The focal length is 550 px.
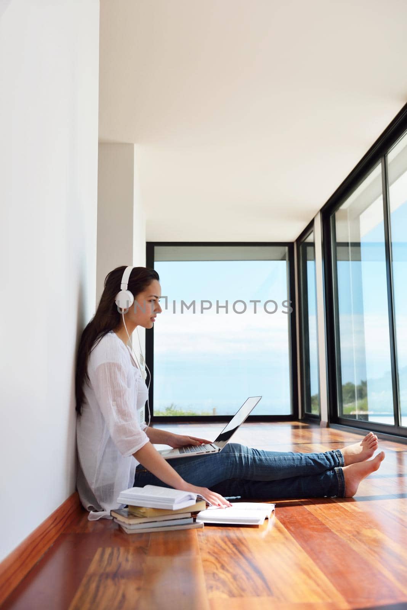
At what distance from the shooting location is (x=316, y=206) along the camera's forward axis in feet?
20.0

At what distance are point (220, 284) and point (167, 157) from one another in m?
2.81

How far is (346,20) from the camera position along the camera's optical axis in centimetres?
300

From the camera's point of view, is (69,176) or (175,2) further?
(175,2)

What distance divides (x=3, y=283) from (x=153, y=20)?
245 cm

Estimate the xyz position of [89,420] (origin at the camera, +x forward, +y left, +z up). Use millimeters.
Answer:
(1823, 378, -383)

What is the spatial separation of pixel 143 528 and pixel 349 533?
0.59 m

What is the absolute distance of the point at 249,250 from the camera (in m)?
7.48

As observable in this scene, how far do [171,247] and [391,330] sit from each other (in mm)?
3811

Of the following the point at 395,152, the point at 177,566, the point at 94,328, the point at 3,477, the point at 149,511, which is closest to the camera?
the point at 3,477

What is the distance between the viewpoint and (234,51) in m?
3.27

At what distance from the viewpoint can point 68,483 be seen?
1726 millimetres

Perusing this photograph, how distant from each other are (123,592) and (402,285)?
3.40 metres

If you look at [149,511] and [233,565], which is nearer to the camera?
[233,565]

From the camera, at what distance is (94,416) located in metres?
1.81

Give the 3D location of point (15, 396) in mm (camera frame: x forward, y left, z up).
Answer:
(1152, 394, -192)

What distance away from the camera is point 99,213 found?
4461mm

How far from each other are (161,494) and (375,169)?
3.89 metres

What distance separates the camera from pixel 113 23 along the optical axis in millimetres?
3006

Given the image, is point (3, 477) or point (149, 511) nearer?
point (3, 477)

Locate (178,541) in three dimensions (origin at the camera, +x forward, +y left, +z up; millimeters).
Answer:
(1490, 69, -639)

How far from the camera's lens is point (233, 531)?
162 cm

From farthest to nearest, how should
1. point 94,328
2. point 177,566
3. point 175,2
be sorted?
point 175,2 > point 94,328 > point 177,566
